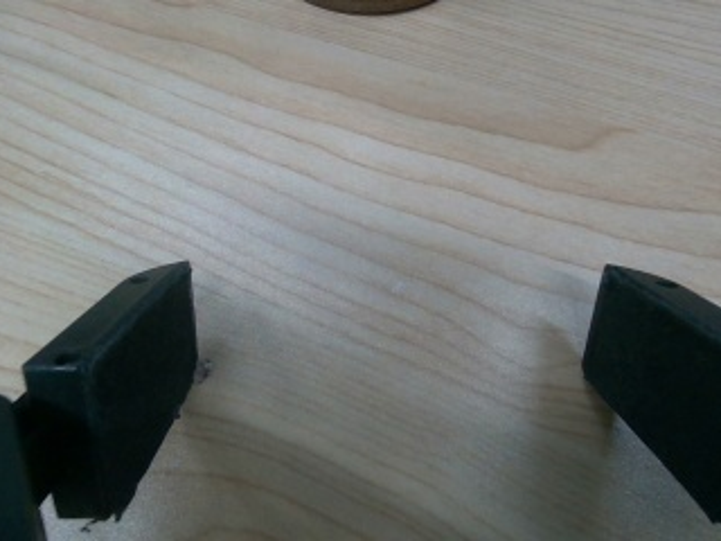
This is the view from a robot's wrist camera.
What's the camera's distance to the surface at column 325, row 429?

9.8 cm

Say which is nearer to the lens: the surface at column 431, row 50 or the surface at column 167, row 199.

the surface at column 167, row 199

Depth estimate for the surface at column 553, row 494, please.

9.4 cm

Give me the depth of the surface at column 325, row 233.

11.8 cm

